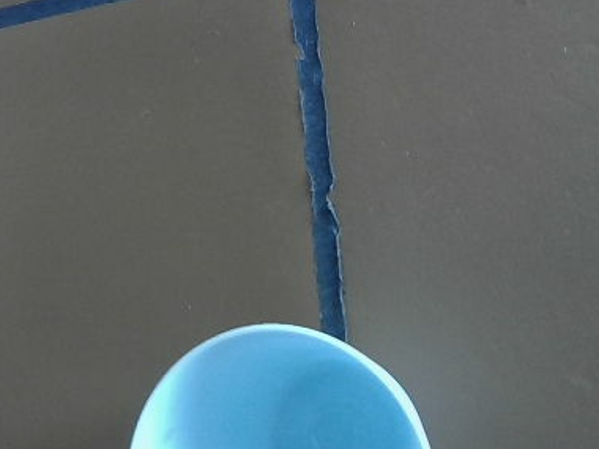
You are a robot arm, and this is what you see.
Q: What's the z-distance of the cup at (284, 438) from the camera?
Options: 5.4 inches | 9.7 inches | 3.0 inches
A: 9.7 inches
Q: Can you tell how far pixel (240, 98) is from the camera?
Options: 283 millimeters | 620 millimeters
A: 283 millimeters
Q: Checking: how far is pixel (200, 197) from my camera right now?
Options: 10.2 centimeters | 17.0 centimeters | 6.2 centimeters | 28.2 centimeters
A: 28.2 centimeters
